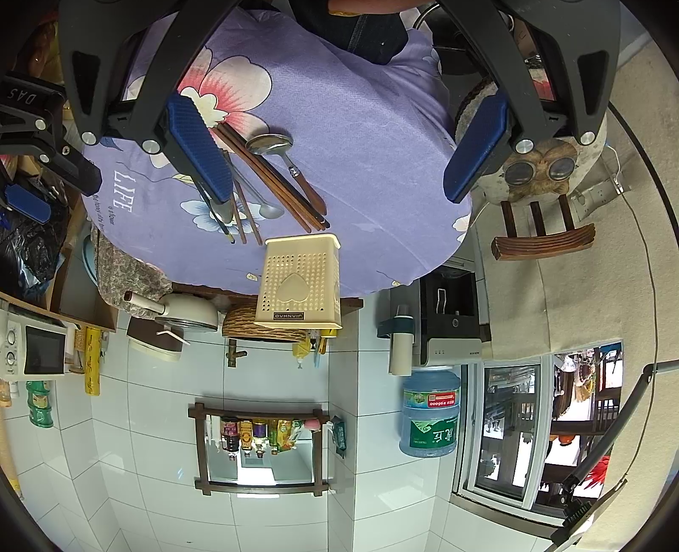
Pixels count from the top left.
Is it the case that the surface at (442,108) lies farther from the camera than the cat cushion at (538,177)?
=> nope
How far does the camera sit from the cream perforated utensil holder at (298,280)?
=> 16.8 inches
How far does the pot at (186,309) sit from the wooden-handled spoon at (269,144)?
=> 33.2 inches
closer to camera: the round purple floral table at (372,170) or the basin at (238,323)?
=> the round purple floral table
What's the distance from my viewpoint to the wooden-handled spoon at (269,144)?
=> 8.8 inches
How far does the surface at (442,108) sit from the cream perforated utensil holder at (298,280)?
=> 13.2 inches
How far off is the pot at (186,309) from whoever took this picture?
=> 33.6 inches
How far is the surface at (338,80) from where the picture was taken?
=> 6.9 inches
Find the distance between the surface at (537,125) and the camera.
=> 2.0 inches
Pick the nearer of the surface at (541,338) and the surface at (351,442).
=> the surface at (541,338)
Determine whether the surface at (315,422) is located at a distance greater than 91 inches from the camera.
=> nope
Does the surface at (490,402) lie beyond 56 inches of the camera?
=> nope
